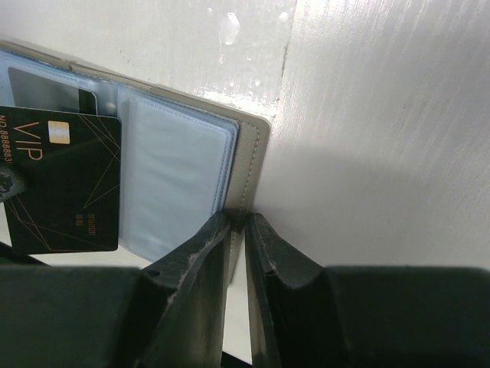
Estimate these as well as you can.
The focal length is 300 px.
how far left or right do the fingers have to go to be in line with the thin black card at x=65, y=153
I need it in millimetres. 82 mm left
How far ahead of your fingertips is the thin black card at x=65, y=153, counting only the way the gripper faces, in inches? approx. 0.8 in
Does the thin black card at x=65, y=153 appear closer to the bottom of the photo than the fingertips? no
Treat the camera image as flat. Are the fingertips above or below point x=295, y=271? above
